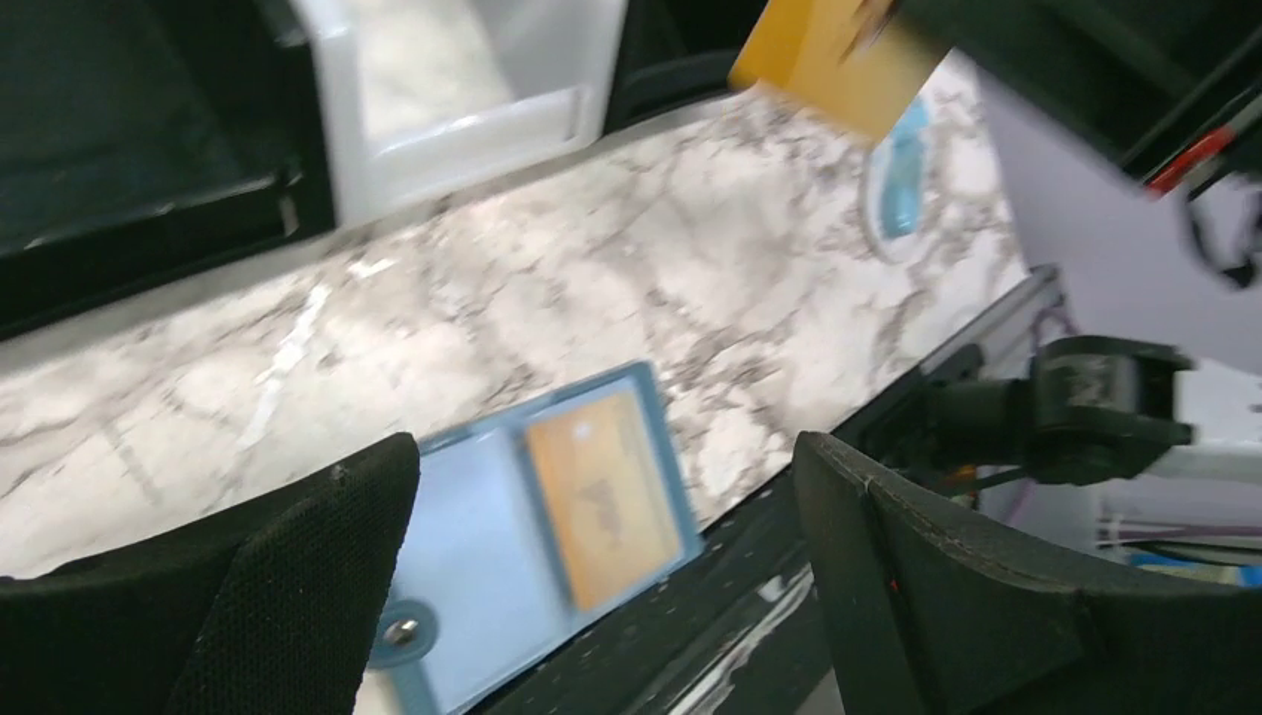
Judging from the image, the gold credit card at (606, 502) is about 3 inches long.
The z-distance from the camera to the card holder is 11 inches.
